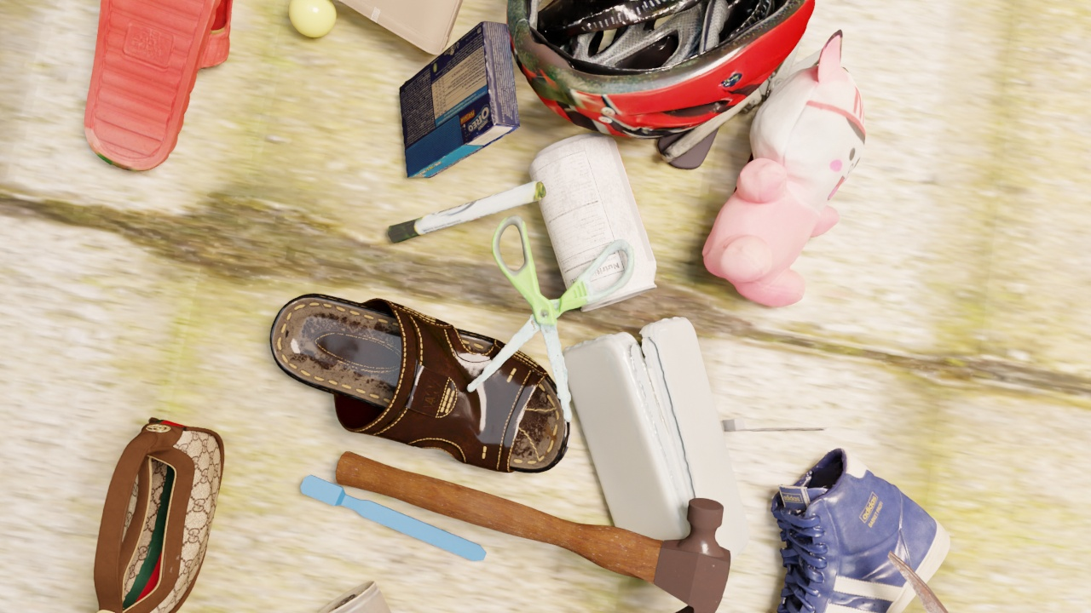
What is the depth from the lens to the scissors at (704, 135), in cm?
70.0
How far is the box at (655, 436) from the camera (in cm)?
65.9
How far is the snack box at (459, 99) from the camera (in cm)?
63.2
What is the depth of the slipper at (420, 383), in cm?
64.3
